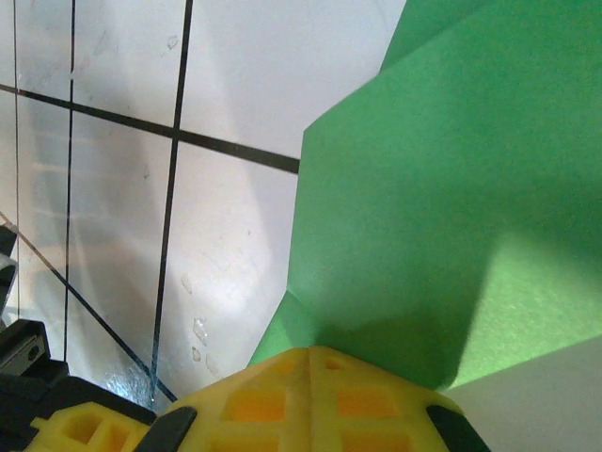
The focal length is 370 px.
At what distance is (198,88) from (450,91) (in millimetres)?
85

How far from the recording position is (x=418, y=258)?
0.226 ft

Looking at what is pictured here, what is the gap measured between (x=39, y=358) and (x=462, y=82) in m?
0.19

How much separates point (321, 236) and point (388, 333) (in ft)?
0.09

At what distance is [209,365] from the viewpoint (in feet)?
0.42

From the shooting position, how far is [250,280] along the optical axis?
0.11 m

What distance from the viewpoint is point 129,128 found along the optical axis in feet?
0.49

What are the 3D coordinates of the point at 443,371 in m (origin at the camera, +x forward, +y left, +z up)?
(0.070, -0.027, -0.027)

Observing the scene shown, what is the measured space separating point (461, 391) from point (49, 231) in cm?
24.4

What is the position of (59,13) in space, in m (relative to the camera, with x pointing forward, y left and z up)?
(0.188, 0.123, 0.111)

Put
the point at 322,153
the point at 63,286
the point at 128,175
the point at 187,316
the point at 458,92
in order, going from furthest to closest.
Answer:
the point at 63,286 → the point at 128,175 → the point at 187,316 → the point at 322,153 → the point at 458,92

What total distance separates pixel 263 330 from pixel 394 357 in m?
0.04

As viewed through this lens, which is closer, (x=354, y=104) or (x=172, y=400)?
(x=354, y=104)

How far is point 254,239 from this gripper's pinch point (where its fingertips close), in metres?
0.04

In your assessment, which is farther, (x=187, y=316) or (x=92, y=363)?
(x=92, y=363)

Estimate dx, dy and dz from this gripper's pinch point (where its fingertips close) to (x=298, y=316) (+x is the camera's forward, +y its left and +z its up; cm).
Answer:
(0.2, 0.3, 1.2)

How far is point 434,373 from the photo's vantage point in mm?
71

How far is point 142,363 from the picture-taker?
0.526 feet

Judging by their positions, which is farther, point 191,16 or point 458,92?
point 191,16

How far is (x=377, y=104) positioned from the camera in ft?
0.24

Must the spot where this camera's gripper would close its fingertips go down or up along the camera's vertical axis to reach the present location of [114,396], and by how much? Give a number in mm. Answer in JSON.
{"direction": "down", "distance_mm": 29}

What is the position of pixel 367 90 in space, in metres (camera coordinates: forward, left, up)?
(0.075, -0.013, 0.028)

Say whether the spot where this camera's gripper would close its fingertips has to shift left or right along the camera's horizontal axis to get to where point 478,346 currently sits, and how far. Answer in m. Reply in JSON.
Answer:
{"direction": "right", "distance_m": 0.029}

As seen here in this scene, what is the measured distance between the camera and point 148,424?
0.14m

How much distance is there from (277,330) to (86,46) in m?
0.16

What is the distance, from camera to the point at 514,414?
0.220 feet

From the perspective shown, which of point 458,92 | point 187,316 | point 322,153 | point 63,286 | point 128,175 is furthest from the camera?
point 63,286
